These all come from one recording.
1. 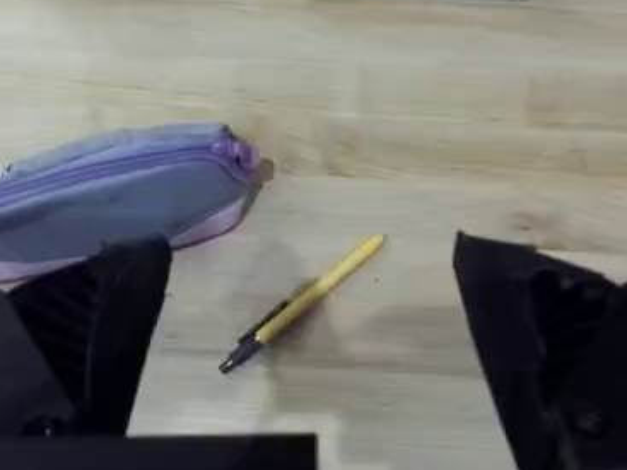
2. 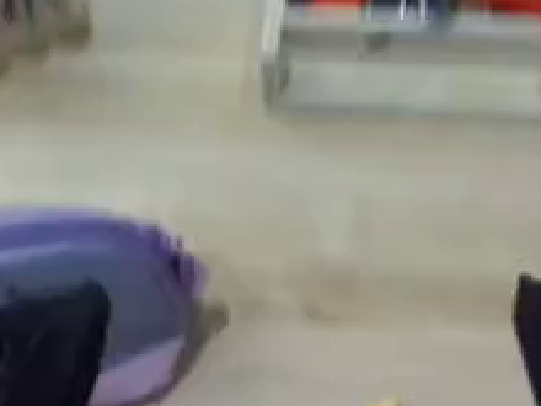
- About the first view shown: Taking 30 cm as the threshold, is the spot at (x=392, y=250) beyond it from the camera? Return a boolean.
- True
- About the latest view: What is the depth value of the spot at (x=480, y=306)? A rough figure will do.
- 44 cm
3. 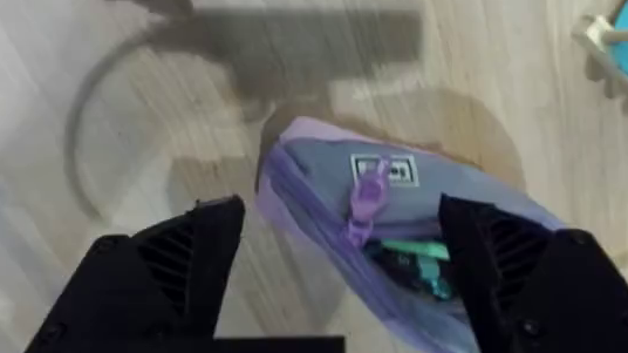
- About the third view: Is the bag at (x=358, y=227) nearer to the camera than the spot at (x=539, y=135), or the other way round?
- The bag at (x=358, y=227)
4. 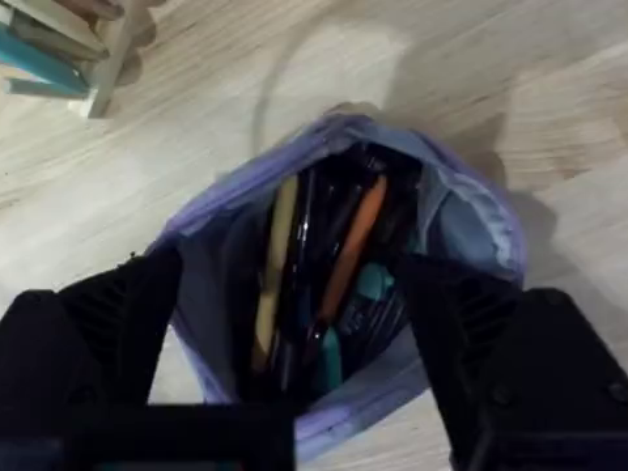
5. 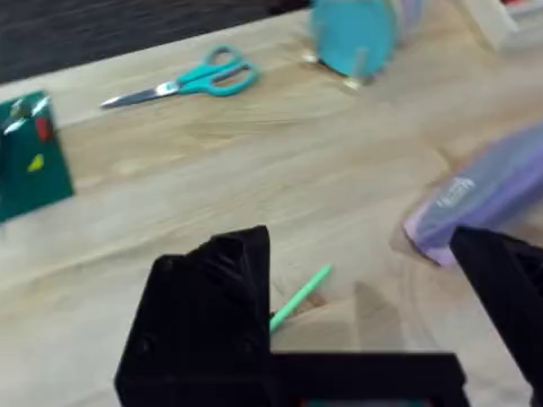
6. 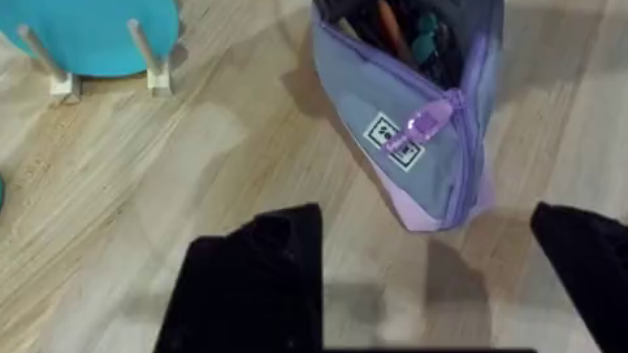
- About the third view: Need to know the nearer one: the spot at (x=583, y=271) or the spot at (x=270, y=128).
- The spot at (x=583, y=271)
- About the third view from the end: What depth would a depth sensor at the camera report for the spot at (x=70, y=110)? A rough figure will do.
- 30 cm
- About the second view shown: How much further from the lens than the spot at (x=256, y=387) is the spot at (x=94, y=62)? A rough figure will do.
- 16 cm
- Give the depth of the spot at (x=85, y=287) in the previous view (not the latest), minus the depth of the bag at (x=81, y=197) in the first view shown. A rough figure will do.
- 9 cm
